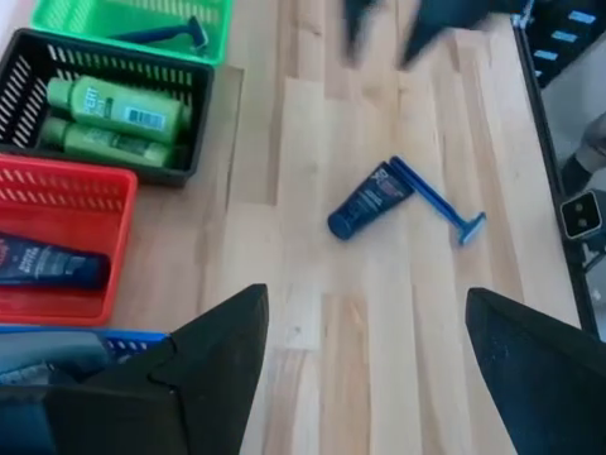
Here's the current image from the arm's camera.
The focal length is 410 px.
> Is the razor near <445, 207> leftward or rightward of the gripper?
With the gripper as reference, the razor near <445, 207> sits to the right.
> Check whether the dark tube near <33, 263> lies right of the TCP. (yes/no)
No.
> how far ahead along the gripper direction is the dark tube near <33, 263>
Roughly is fine.
The approach depth from the fingertips to the dark tube near <33, 263> is about 0.16 metres.
